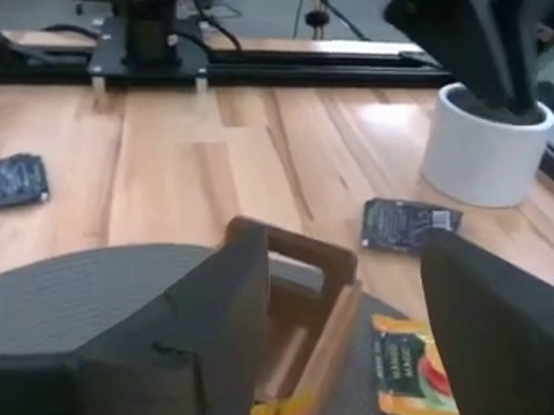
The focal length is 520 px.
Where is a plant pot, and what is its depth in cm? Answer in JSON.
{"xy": [483, 155], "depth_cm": 41.1}
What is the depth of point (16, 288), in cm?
29.9
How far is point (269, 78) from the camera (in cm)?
60.9
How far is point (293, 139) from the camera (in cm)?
50.2
